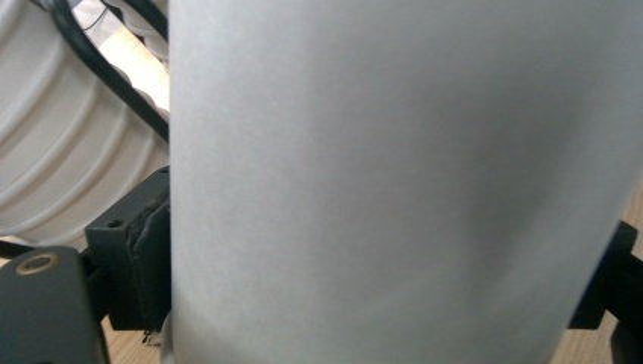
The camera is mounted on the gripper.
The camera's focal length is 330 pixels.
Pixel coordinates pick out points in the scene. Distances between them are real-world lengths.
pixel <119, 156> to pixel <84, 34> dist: 46 millimeters
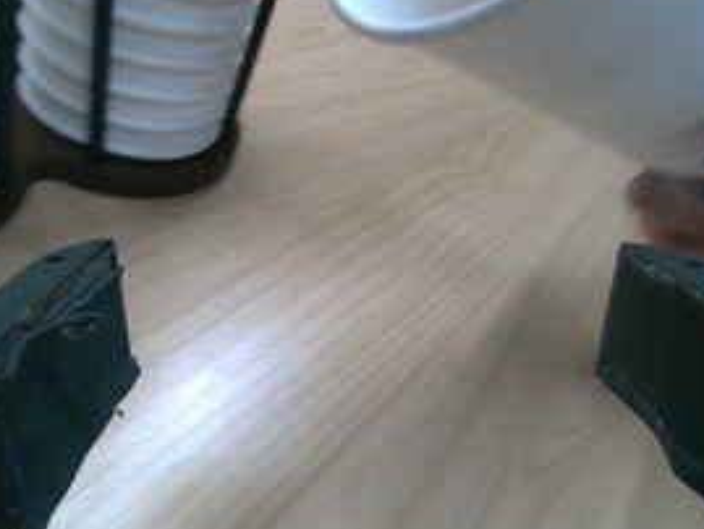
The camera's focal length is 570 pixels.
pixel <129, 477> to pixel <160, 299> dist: 67 millimeters
